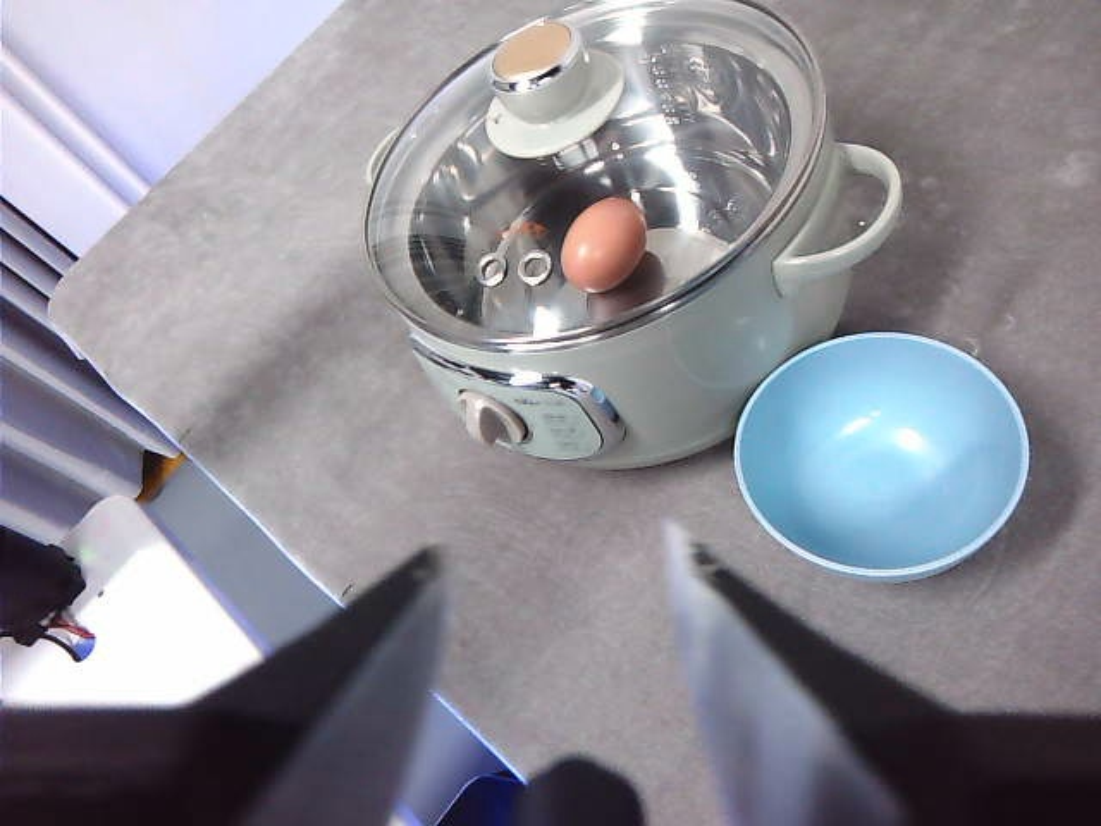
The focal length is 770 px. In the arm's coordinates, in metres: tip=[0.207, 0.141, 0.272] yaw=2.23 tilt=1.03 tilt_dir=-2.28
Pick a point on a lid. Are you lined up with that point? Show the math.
Lid: pixel (682, 107)
Going straight down, the gripper lands at: (741, 812)
Error right in the image ≈ 0.021 m, after correcting for the viewing angle (in raw pixels, the point is left of the landing spot)
Error up in the image ≈ 0.336 m
Image right, in the arm's axes = (cos(yaw), sin(yaw)) = (cos(2.23), sin(2.23)) = (-0.612, 0.790)
Image up, in the arm's axes = (-sin(yaw), cos(yaw)) = (-0.790, -0.612)
Move = error right · image right + error up · image up = 0.021 · (-0.612, 0.790) + 0.336 · (-0.790, -0.612) = (-0.278, -0.189) m
New position = tip + move = (0.207, 0.141) + (-0.278, -0.189) = (-0.071, -0.048) m
Length of the move = √((-0.278)² + (-0.189)²) = 0.336 m
Lined up (within 0.02 m)? 0.336 ≥ 0.02, so no
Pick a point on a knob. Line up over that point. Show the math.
Knob: pixel (491, 422)
Going straight down, the gripper lands at: (741, 812)
Error right in the image ≈ -0.091 m
Error up in the image ≈ 0.160 m
Image right, in the arm's axes = (cos(yaw), sin(yaw)) = (cos(2.23), sin(2.23)) = (-0.612, 0.790)
Image up, in the arm's axes = (-sin(yaw), cos(yaw)) = (-0.790, -0.612)
Move = error right · image right + error up · image up = -0.091 · (-0.612, 0.790) + 0.160 · (-0.790, -0.612) = (-0.071, -0.170) m
New position = tip + move = (0.207, 0.141) + (-0.071, -0.170) = (0.136, -0.029) m
Length of the move = √((-0.071)² + (-0.170)²) = 0.184 m
Lined up to begin with (within 0.02 m)? 0.184 ≥ 0.02, so no
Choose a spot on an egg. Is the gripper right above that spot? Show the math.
Egg: pixel (606, 236)
Going straight down, the gripper lands at: (741, 812)
Error right in the image ≈ -0.028 m
Error up in the image ≈ 0.266 m
Image right, in the arm's axes = (cos(yaw), sin(yaw)) = (cos(2.23), sin(2.23)) = (-0.612, 0.790)
Image up, in the arm's axes = (-sin(yaw), cos(yaw)) = (-0.790, -0.612)
Move = error right · image right + error up · image up = -0.028 · (-0.612, 0.790) + 0.266 · (-0.790, -0.612) = (-0.193, -0.185) m
New position = tip + move = (0.207, 0.141) + (-0.193, -0.185) = (0.014, -0.044) m
Length of the move = √((-0.193)² + (-0.185)²) = 0.267 m
Lined up (within 0.02 m)? 0.267 ≥ 0.02, so no
